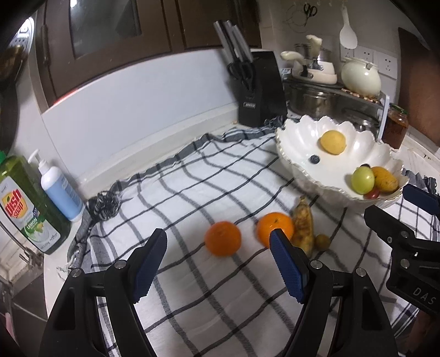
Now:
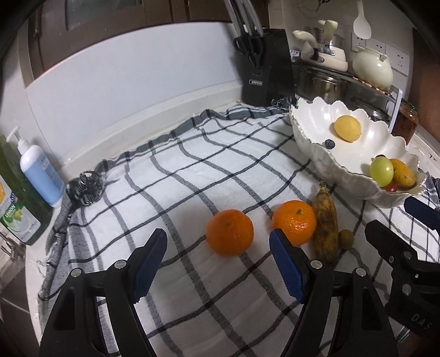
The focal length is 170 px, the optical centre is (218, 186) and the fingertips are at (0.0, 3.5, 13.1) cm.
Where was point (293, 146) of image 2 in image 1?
[282, 164]
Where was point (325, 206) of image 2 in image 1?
[303, 216]
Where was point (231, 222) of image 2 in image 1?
[223, 230]
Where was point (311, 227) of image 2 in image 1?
[288, 233]
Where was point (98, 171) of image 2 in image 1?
[113, 190]
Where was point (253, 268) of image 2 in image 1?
[242, 266]
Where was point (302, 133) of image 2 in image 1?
[283, 155]
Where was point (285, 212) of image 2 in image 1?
[266, 222]
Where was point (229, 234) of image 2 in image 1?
[221, 240]
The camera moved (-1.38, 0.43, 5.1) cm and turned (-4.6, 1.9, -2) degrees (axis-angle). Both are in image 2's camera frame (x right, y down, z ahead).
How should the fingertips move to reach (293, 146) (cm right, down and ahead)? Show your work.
Match in image 1: (282, 164)
Lens distortion: too large to triangulate
Estimated depth ≈ 27.7 cm
Right of the camera ≈ 13.6 cm
Down from the camera ≈ -7.2 cm
From the fingertips = (right, down, depth) - fingertips = (13.6, -7.2, 27.7) - (0.0, 3.5, 13.1) = (13.6, -10.7, 14.6) cm
Is that point where the fingertips would close? no
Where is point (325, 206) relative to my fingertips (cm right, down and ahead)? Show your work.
Match in image 1: (303, 216)
Lens distortion: too large to triangulate
Estimated depth ≈ 15.9 cm
Right of the camera ≈ 11.9 cm
Down from the camera ≈ 2.2 cm
From the fingertips = (right, down, depth) - fingertips = (11.9, 2.2, 15.9) - (0.0, 3.5, 13.1) = (11.9, -1.3, 2.8) cm
Is that point where the fingertips would close? no
